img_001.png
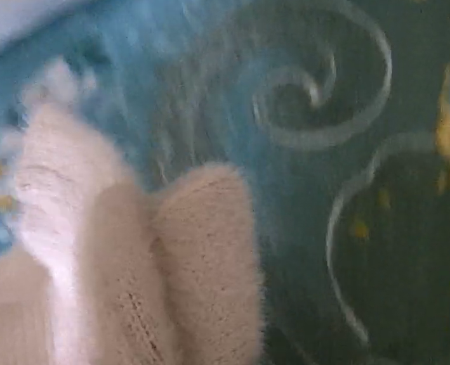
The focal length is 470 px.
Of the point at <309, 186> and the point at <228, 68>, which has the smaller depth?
The point at <309, 186>.
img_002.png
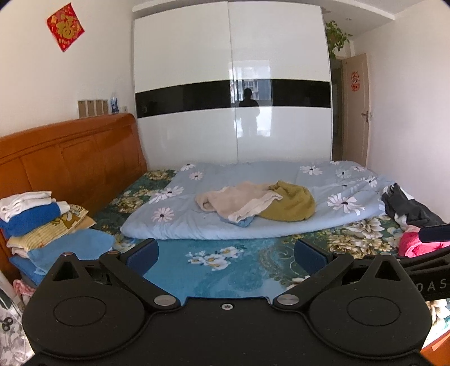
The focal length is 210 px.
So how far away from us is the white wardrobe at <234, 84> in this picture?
1.912m.
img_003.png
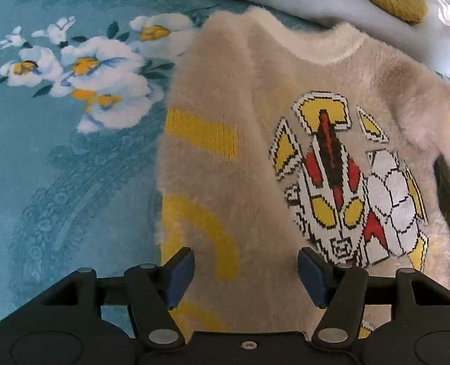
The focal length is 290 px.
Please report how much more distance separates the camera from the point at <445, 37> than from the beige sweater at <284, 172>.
0.152m.
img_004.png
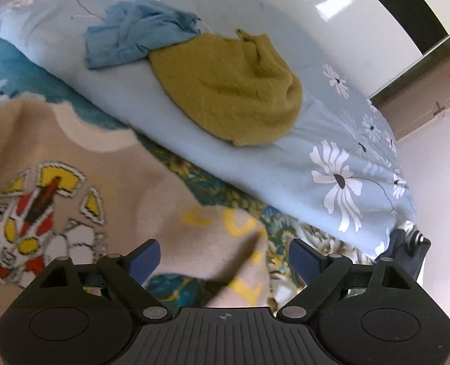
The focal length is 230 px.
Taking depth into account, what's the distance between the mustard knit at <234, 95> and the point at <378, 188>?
0.490m.
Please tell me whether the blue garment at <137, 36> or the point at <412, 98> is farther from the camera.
The point at <412, 98>.
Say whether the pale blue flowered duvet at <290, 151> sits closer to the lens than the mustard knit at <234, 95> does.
No.
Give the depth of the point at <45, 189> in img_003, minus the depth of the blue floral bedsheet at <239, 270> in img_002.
-0.540m.
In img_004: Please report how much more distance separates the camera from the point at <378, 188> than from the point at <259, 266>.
0.275m.
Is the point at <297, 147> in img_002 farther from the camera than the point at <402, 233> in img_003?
Yes.
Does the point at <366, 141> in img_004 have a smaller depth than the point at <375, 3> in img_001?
No.
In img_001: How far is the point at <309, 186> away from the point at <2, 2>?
0.312m.
